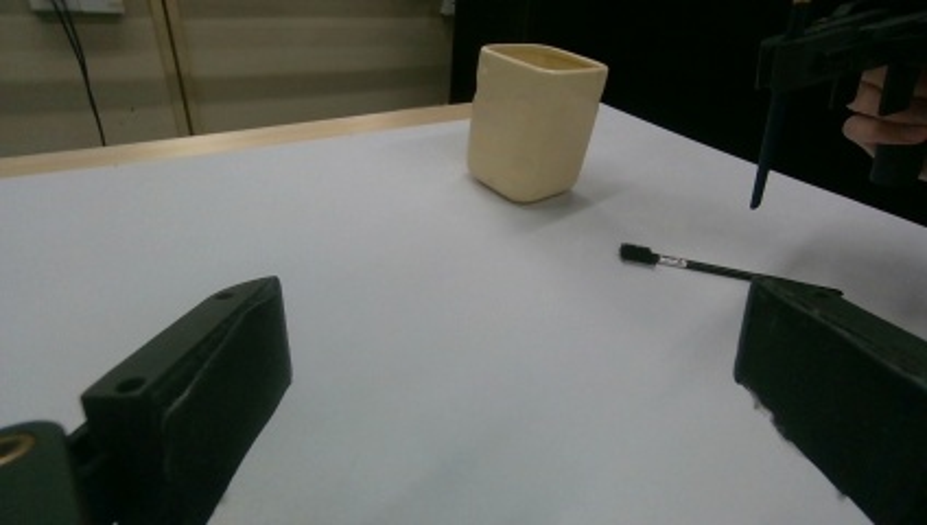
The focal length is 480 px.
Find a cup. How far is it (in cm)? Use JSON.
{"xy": [538, 82], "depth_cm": 33.8}
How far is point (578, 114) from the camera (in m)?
0.37
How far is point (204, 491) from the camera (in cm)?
6.5
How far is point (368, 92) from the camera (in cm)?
172.2
